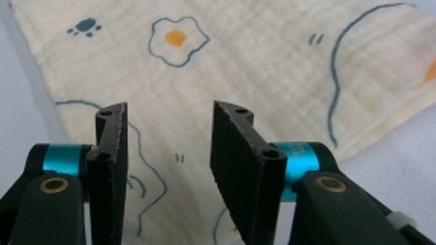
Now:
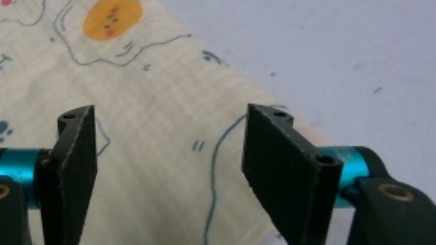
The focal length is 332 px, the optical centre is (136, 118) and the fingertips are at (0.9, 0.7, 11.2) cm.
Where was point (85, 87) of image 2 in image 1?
out of view
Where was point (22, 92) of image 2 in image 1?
out of view
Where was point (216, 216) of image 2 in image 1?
[341, 103]
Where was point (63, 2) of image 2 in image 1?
out of view
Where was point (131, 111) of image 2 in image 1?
[233, 10]
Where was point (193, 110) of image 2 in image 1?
[308, 6]
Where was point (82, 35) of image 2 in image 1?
out of view
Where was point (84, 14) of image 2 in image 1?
out of view
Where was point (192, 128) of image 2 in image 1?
[307, 23]
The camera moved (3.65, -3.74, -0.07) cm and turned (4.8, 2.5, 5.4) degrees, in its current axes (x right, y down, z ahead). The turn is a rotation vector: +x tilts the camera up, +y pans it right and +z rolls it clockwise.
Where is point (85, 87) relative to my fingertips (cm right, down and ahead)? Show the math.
In image 1: out of view, so can't triangulate
Depth ≈ 17.9 cm
Right of the camera = (x − centre x) × depth ÷ focal length = (85 − 136) × 17.9 ÷ 332 = -2.7 cm
Down from the camera = (y − centre y) × depth ÷ focal length = (87 − 118) × 17.9 ÷ 332 = -1.7 cm
Offset = (right, down, depth) − fingertips = (-2.7, -1.7, 17.9) − (0.9, 0.7, 11.2) = (-3.6, -2.4, 6.7) cm
Between the fingers? no
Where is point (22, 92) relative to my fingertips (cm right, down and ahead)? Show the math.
In image 1: out of view, so can't triangulate
Depth ≈ 19.0 cm
Right of the camera = (x − centre x) × depth ÷ focal length = (22 − 136) × 19.0 ÷ 332 = -6.5 cm
Down from the camera = (y − centre y) × depth ÷ focal length = (92 − 118) × 19.0 ÷ 332 = -1.5 cm
Offset = (right, down, depth) − fingertips = (-6.5, -1.5, 19.0) − (0.9, 0.7, 11.2) = (-7.4, -2.2, 7.8) cm
Between the fingers? no
